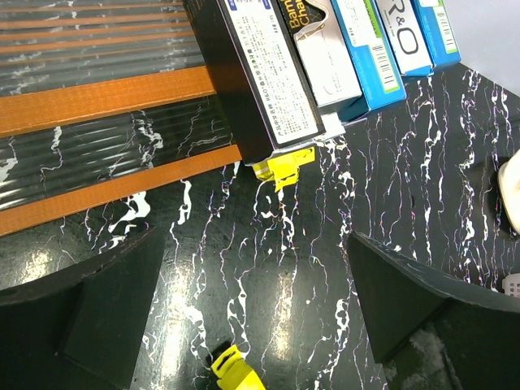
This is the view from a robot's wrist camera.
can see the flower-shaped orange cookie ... no
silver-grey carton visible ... yes
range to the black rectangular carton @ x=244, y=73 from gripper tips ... 11 centimetres
